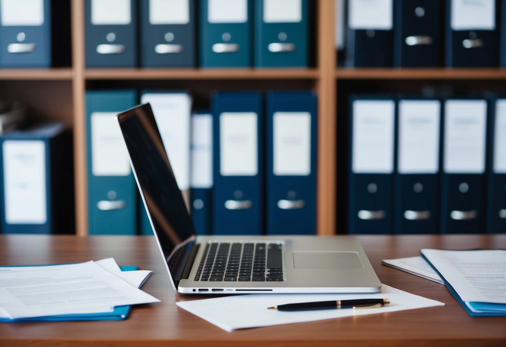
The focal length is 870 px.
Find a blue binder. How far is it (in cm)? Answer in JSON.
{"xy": [109, 166], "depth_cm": 184.3}
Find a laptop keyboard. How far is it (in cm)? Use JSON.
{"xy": [241, 262], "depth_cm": 113.1}
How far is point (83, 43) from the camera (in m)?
1.844
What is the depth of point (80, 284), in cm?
106.2
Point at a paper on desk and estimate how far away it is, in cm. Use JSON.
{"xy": [265, 316], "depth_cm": 98.0}
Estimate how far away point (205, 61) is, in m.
1.856
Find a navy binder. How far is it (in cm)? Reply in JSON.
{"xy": [237, 163], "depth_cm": 183.8}
